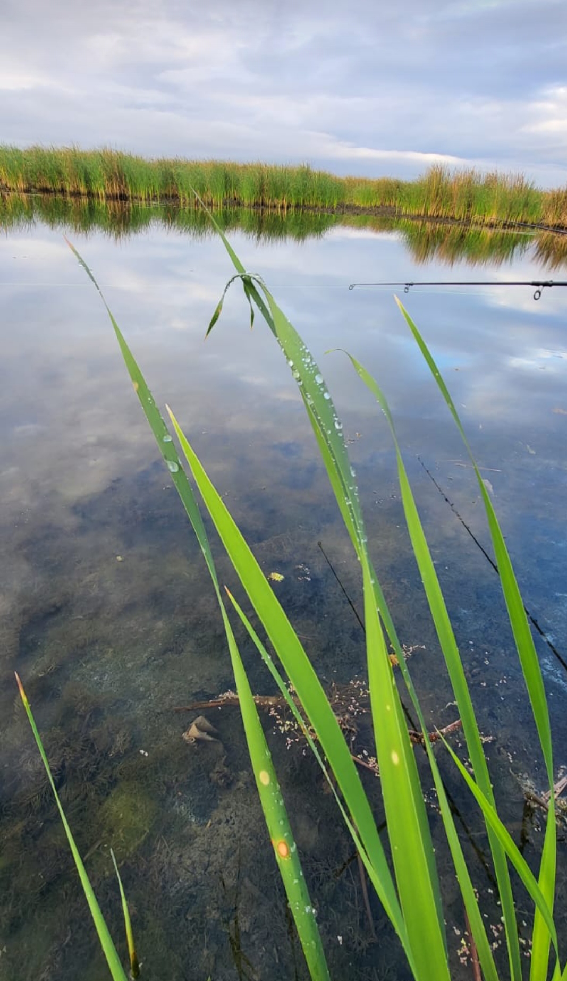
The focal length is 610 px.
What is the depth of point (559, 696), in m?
0.705
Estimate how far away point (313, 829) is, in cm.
63.8
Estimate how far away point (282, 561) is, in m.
0.789
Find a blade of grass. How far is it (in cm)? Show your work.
Position in the image: (528, 669)
Endpoints: (400, 306), (542, 973)
Span in the image = sqrt((542 - 400)^2 + (973 - 306)^2) = 682 px
Actual span: about 60.0 cm
Depth = focal length * actual span / span in the image = 610 * 60.0 / 682 = 53.7 cm
